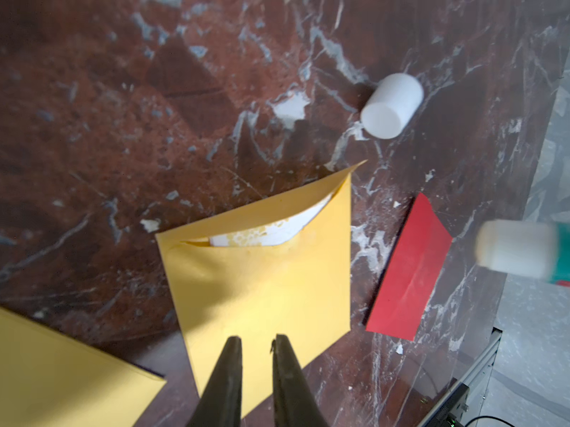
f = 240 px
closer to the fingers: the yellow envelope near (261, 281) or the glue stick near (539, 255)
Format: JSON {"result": "yellow envelope"}
